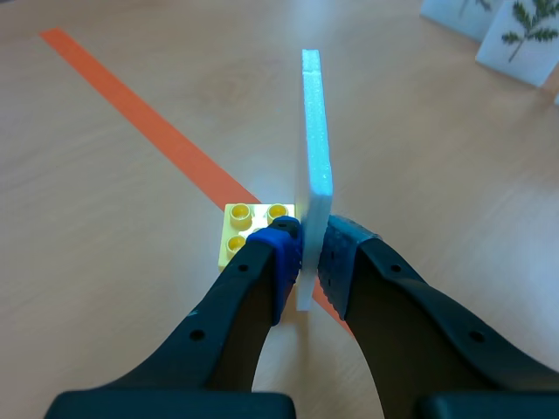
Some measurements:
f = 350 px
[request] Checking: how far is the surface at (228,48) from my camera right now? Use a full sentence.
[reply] From where the picture was taken, the surface at (228,48) is about 30.2cm away.
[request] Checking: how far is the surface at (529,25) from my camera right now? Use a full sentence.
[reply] From where the picture was taken, the surface at (529,25) is about 25.6cm away.
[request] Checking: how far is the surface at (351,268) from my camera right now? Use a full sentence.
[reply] From where the picture was taken, the surface at (351,268) is about 10.0cm away.
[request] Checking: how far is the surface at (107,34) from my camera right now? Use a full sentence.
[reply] From where the picture was taken, the surface at (107,34) is about 31.8cm away.
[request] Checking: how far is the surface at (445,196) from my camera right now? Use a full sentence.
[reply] From where the picture was taken, the surface at (445,196) is about 19.8cm away.
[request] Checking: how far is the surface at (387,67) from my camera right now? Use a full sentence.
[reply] From where the picture was taken, the surface at (387,67) is about 28.5cm away.
